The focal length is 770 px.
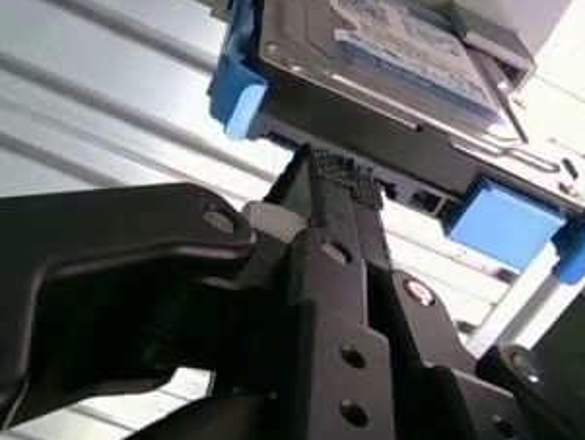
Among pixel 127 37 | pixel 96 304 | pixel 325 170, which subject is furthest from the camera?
pixel 127 37

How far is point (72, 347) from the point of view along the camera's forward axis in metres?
0.097

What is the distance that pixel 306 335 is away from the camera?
0.304 ft

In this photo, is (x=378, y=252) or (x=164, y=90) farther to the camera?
(x=164, y=90)

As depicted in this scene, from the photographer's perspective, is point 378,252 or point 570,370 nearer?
point 378,252

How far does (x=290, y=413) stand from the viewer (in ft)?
0.263

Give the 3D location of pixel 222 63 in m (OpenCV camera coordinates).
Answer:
(-0.018, -0.041, 0.203)

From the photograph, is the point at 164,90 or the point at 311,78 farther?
the point at 164,90

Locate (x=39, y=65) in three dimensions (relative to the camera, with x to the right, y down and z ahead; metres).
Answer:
(-0.117, -0.072, 0.357)

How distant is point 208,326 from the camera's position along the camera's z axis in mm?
108

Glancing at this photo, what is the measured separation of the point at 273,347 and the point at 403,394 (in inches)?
0.79

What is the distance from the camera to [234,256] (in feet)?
0.350

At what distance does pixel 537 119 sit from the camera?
37.3cm

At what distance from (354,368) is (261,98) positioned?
111mm

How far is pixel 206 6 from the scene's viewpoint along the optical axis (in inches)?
13.26

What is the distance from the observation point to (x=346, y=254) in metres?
0.123

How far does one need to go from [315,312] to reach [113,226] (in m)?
0.028

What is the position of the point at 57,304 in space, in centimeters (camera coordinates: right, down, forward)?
(-2.7, 1.0, 8.9)

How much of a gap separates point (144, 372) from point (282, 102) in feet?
0.350

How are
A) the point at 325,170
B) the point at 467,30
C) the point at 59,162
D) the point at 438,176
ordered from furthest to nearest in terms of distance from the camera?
the point at 59,162
the point at 467,30
the point at 438,176
the point at 325,170

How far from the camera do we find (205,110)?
0.369 metres

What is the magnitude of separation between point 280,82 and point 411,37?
9.4 cm
